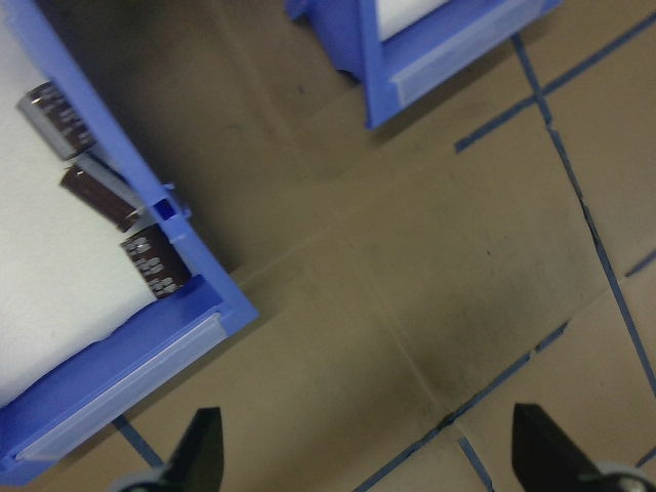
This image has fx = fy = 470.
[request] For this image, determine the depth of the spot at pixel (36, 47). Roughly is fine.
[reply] It's about 22 cm away.
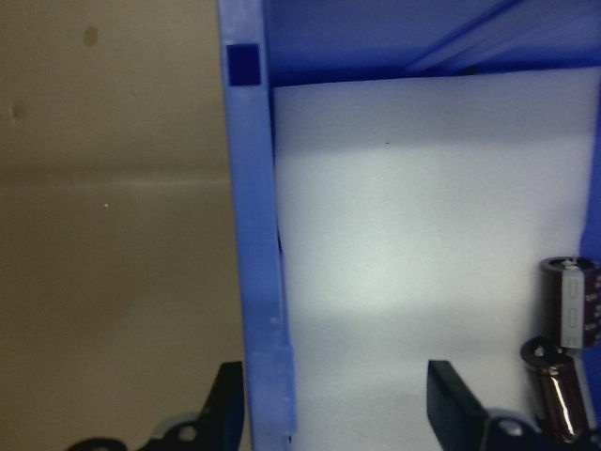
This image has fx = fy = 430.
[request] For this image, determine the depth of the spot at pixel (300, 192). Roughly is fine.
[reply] It's about 24 cm away.
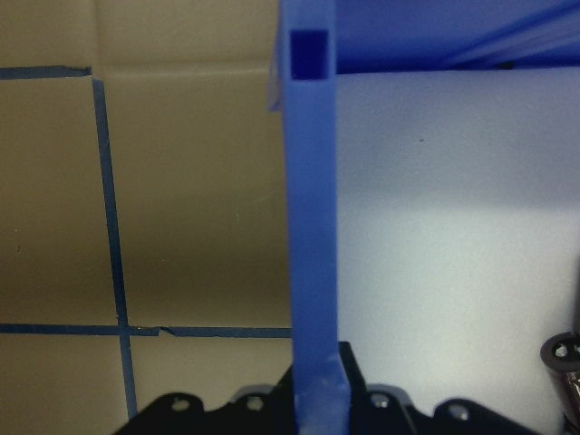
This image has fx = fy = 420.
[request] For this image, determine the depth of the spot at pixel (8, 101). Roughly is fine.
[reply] It's about 37 cm away.
